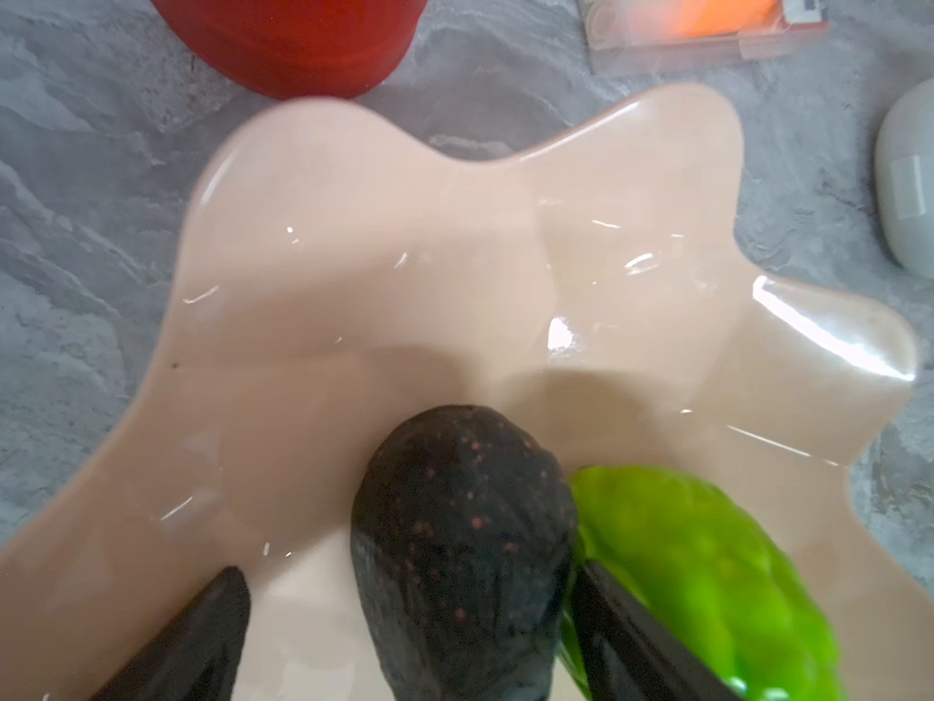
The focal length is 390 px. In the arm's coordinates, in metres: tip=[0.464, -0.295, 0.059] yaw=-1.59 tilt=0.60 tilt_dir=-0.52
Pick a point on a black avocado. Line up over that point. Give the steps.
Black avocado: pixel (461, 547)
Spot straight below the gripper: (406, 588)
Offset right in the picture ≈ 0.006 m
Offset up in the picture ≈ 0.015 m
Picture right, in the arm's axes = (cos(yaw), sin(yaw)) = (cos(-1.59), sin(-1.59)) = (-0.019, -1.000)
Picture up, in the arm's axes = (-sin(yaw), cos(yaw)) = (1.000, -0.019)
Move = offset right · picture right + offset up · picture up = 0.006 · (-0.019, -1.000) + 0.015 · (1.000, -0.019) = (0.015, -0.006) m
Goal = tip + move = (0.464, -0.295) + (0.015, -0.006) = (0.479, -0.301) m
Distance to move = √(0.015² + (-0.006)²) = 0.016 m
Lined up to begin with (within 0.02 m)? 0.016 < 0.02, so yes
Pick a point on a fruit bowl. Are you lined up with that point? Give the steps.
Fruit bowl: pixel (345, 242)
Spot straight below the gripper: (406, 588)
Offset right in the picture ≈ -0.016 m
Offset up in the picture ≈ 0.072 m
Picture right, in the arm's axes = (cos(yaw), sin(yaw)) = (cos(-1.59), sin(-1.59)) = (-0.019, -1.000)
Picture up, in the arm's axes = (-sin(yaw), cos(yaw)) = (1.000, -0.019)
Move = offset right · picture right + offset up · picture up = -0.016 · (-0.019, -1.000) + 0.072 · (1.000, -0.019) = (0.072, 0.015) m
Goal = tip + move = (0.464, -0.295) + (0.072, 0.015) = (0.536, -0.280) m
Distance to move = √(0.072² + 0.015²) = 0.074 m
Lined up (within 0.02 m)? 0.074 ≥ 0.02, so no
